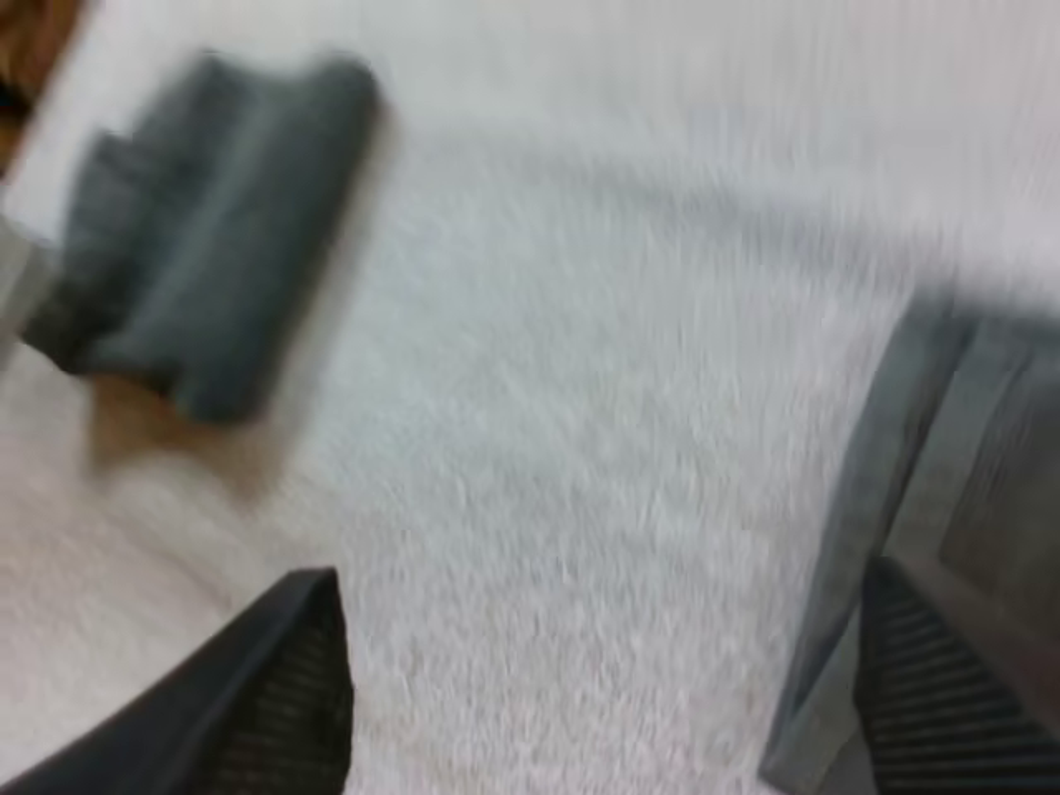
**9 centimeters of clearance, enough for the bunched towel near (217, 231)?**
no

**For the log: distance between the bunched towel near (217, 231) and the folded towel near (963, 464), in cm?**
~30.7 centimeters

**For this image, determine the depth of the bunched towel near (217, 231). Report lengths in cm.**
~43.1 centimeters

